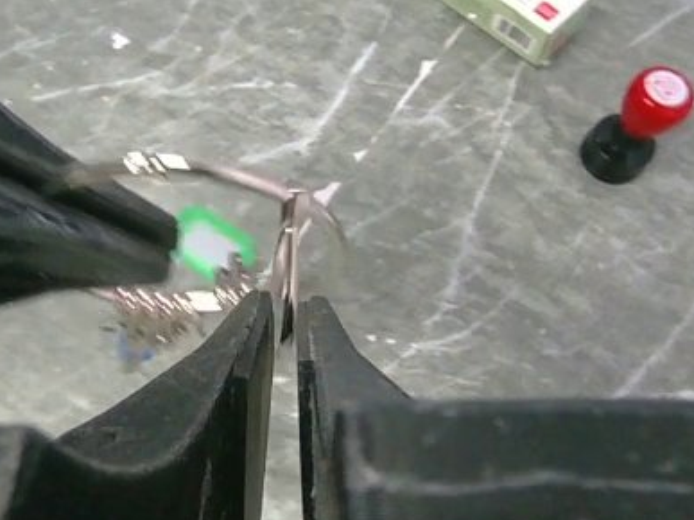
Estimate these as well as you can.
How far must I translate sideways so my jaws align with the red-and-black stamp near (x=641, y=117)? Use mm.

It's 185 millimetres to the right.

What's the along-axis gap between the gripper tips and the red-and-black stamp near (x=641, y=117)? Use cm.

Roughly 21.1 centimetres.

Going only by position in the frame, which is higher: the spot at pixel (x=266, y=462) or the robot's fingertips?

The robot's fingertips are higher in the frame.

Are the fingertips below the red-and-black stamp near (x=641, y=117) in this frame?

Yes.

